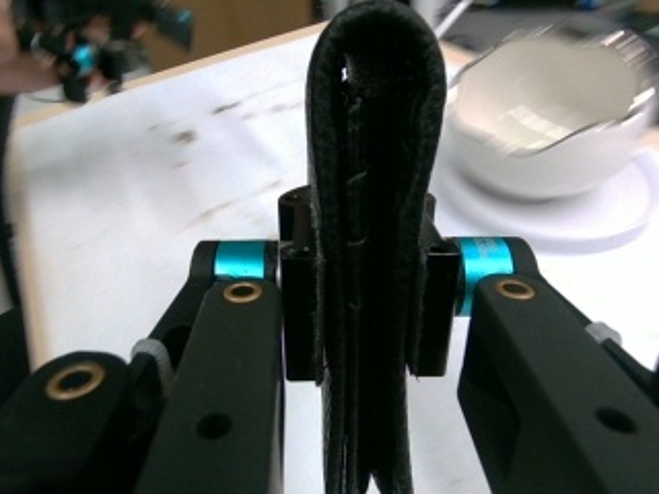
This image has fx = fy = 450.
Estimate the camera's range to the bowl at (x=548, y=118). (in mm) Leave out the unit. 366
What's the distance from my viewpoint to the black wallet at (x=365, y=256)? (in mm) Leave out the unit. 89
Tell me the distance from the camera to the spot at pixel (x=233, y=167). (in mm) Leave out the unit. 434
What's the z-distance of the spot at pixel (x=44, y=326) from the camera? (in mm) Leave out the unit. 307
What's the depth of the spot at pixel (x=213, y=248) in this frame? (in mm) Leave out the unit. 93
